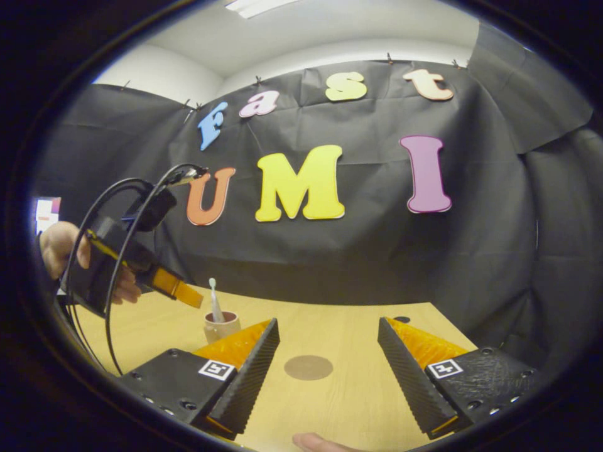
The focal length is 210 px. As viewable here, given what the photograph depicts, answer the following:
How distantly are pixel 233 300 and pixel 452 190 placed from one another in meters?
0.929

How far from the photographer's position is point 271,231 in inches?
30.17

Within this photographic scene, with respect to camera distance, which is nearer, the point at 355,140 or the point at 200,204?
the point at 355,140

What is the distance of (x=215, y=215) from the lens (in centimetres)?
88.8

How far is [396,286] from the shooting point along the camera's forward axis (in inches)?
23.04

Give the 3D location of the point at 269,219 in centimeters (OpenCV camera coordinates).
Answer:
(-12.6, -2.9, 77.6)

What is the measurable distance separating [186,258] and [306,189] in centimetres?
76.8

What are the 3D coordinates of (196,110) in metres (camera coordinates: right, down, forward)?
(-0.824, -0.972, 1.121)

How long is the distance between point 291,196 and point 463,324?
84.5 cm

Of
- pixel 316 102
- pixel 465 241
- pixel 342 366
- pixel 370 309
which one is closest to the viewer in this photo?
pixel 342 366

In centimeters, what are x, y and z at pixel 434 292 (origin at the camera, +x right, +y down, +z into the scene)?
(43.2, 25.0, 52.5)

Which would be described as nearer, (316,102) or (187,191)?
(316,102)

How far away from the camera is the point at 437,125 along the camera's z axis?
0.510 meters

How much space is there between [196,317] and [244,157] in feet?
2.498

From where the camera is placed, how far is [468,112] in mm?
442

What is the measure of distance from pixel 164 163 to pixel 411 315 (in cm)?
163.5

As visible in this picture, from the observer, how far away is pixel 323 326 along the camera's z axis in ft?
1.648

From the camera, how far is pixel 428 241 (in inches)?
20.87

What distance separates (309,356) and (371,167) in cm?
63.5

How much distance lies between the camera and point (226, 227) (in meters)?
0.850

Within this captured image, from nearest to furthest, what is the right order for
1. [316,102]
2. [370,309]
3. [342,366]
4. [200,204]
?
[342,366], [370,309], [316,102], [200,204]

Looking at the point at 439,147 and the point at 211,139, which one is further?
the point at 211,139

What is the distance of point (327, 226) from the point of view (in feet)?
2.207
